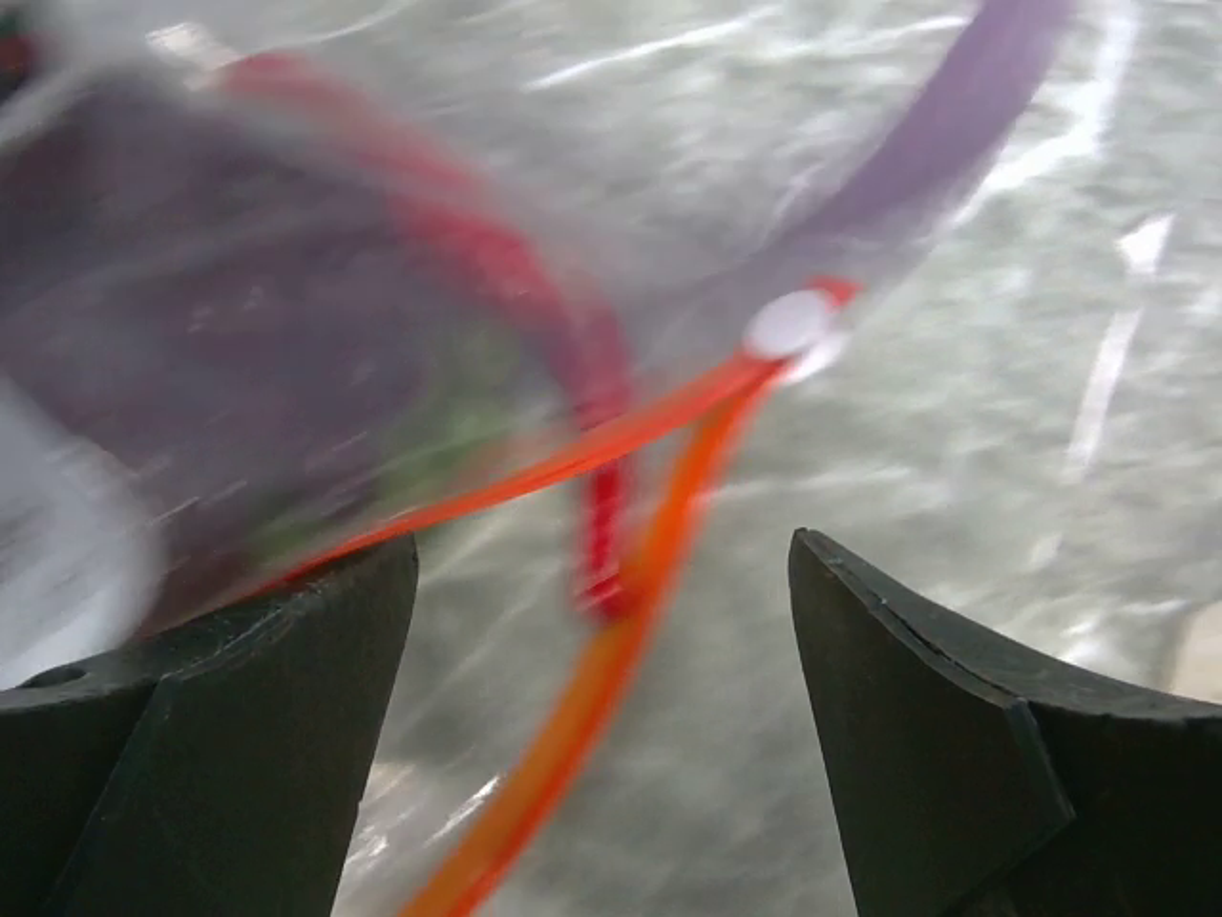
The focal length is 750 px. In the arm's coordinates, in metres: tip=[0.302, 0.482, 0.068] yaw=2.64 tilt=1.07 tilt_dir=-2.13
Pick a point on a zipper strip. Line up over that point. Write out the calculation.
Zipper strip: at (631, 631)
Where the gripper would land: (588, 560)
Offset right in the image: about 0.011 m
Offset up in the image: about -0.019 m
Image right, in the arm's axes = (cos(yaw), sin(yaw)) = (cos(2.64), sin(2.64)) = (-0.877, 0.481)
Image up, in the arm's axes = (-sin(yaw), cos(yaw)) = (-0.481, -0.877)
Move = offset right * image right + offset up * image up = 0.011 * (-0.877, 0.481) + (-0.019) * (-0.481, -0.877) = (-0.001, 0.022) m
Goal = tip + move = (0.302, 0.482) + (-0.001, 0.022) = (0.301, 0.504) m
Length of the move = sqrt((-0.001)^2 + 0.022^2) = 0.022 m
Lined up to begin with (within 0.02 m)? 0.022 >= 0.02, so no
